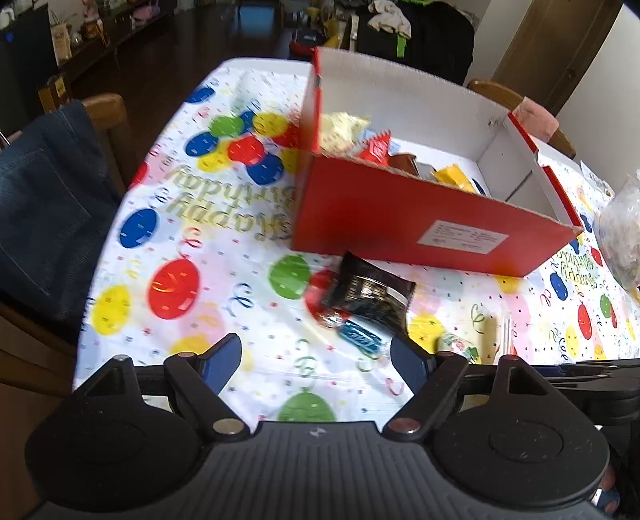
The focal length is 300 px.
How far is the blue wrapped candy near <360, 337> from where the picture was taken?
about 22.8 cm
Straight-line distance, the blue wrapped candy near <360, 337> to the black packet near <371, 287>?
about 4.0 cm
Is the red cardboard box near <401, 224> less than 40 cm out from the lens?
yes
